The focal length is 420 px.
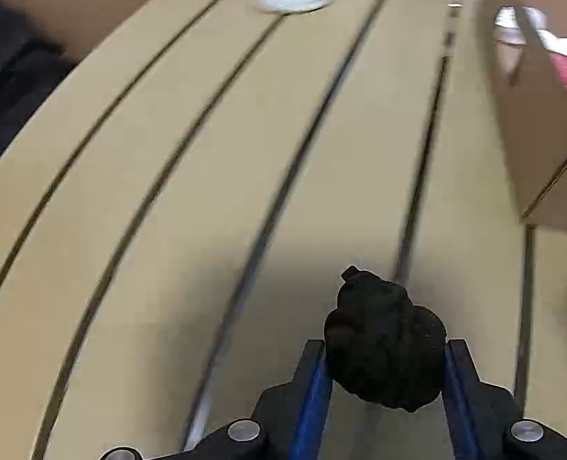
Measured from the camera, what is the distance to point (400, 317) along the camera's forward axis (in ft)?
0.37

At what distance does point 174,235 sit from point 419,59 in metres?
0.19

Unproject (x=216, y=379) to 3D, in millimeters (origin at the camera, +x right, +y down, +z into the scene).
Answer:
(-27, 55, 150)

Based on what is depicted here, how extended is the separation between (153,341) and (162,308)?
0.01 m

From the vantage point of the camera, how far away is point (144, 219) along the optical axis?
187 mm

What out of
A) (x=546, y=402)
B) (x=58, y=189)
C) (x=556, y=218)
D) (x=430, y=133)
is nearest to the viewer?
(x=546, y=402)

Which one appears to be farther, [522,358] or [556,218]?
[556,218]

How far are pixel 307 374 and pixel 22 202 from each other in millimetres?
183

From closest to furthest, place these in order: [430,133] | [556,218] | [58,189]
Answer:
[556,218] → [58,189] → [430,133]

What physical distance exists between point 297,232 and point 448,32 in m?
0.20

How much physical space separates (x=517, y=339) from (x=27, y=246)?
23.0 cm

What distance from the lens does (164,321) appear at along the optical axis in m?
0.16

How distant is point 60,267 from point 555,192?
22.4 cm

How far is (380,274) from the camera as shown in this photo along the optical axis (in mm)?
170

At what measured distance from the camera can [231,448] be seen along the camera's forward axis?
7.0 centimetres

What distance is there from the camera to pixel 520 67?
190mm

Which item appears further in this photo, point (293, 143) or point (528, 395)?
point (293, 143)

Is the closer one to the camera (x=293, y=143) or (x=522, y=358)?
(x=522, y=358)

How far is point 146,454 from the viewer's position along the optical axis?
0.443ft

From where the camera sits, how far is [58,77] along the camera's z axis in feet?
1.58

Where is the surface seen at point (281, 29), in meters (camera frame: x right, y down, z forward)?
(-0.007, -0.135, 0.264)

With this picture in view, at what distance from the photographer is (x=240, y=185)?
195 millimetres

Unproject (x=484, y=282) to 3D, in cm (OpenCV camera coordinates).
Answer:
(8.6, 2.3, 16.7)
